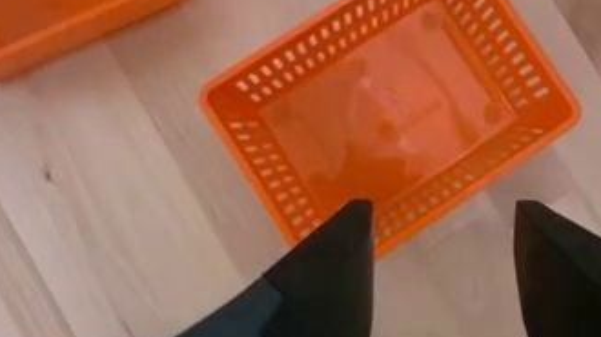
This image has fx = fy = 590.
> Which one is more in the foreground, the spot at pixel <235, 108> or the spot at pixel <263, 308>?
spot at pixel <263, 308>
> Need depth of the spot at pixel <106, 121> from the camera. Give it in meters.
0.356
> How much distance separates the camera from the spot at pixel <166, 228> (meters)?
0.352
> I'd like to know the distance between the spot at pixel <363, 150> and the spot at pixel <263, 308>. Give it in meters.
0.274
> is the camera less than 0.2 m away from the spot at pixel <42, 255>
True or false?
false
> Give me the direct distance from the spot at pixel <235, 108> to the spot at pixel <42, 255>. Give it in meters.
0.142
